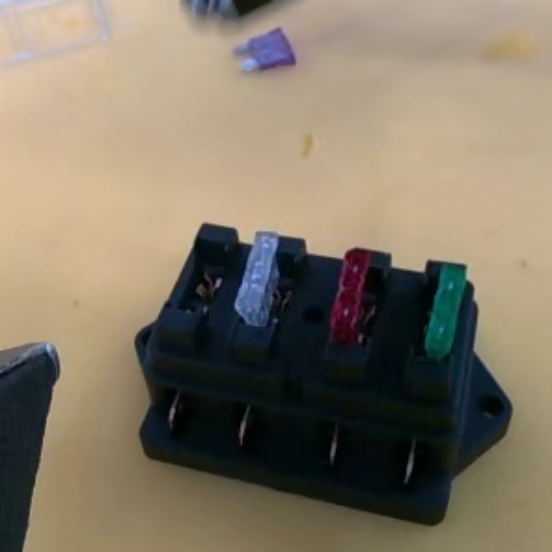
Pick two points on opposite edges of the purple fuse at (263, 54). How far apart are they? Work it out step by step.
Physical size ≈ 1.8 cm
Edge pixels: (241, 63), (290, 44)
Apparent size = √((290 − 241)² + (63 − 44)²) = 53 px
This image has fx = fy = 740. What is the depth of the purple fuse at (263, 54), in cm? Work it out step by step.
Depth = focal length × physical size / apparent size = 740 × 1.8 / 53 = 25.1 cm
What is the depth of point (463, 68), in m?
0.24
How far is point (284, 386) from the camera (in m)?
0.14
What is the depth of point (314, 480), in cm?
14.1
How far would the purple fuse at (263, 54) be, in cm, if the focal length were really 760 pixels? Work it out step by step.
Depth = focal length × physical size / apparent size = 760 × 1.8 / 53 = 25.8 cm
